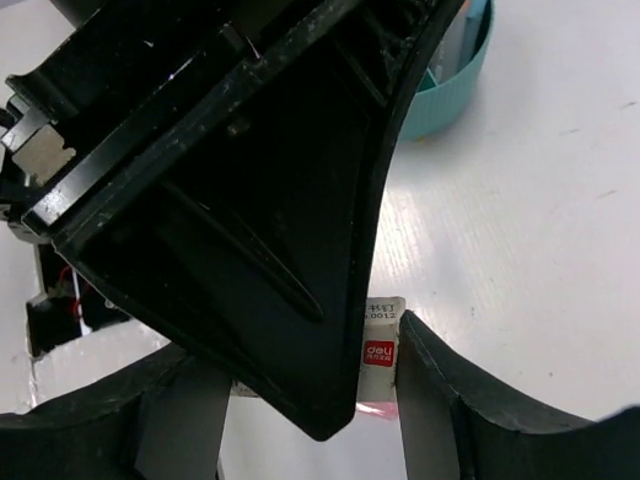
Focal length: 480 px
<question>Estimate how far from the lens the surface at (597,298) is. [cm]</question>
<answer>38.2</answer>
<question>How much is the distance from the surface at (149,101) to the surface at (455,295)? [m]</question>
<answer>0.359</answer>
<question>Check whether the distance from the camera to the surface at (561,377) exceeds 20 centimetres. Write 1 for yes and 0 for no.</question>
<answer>1</answer>
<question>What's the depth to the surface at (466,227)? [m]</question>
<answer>0.417</answer>
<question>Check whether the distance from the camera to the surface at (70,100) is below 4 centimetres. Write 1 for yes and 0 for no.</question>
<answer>0</answer>
